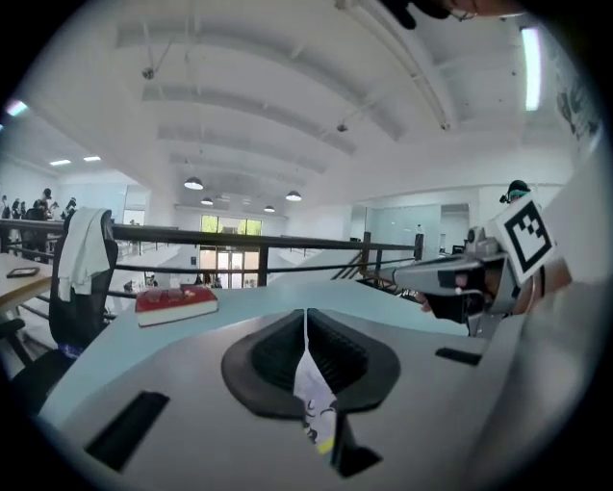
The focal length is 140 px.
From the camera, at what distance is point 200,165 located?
387.8cm

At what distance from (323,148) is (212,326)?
489.0 centimetres

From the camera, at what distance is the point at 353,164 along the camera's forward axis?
13.600ft

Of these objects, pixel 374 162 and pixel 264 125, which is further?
pixel 374 162

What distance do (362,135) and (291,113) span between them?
188.5cm

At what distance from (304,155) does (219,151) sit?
2764 mm

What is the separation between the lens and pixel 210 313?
0.422 metres

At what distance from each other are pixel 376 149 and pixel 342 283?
4.237 m

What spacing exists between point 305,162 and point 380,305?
521.7 cm

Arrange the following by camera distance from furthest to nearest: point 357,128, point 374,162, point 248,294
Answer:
point 374,162
point 357,128
point 248,294

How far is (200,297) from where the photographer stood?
17.17 inches

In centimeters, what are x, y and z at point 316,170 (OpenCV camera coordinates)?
(36.1, -278.0, 500.4)

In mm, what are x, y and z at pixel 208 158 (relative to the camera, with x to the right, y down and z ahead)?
(-3324, -2932, 3863)

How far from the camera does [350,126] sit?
9.290 feet

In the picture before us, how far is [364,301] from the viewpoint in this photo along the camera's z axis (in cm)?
63.6

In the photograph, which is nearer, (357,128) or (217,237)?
(217,237)

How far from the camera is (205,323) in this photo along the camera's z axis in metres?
0.361

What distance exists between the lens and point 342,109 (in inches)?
92.19

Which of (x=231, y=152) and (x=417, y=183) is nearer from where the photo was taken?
(x=417, y=183)

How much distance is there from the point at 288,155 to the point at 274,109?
1899 mm

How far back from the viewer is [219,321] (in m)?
0.393

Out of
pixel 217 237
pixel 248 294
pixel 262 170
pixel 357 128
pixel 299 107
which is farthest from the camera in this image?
pixel 262 170

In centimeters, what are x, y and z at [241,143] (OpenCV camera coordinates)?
(-195.1, -302.2, 354.0)
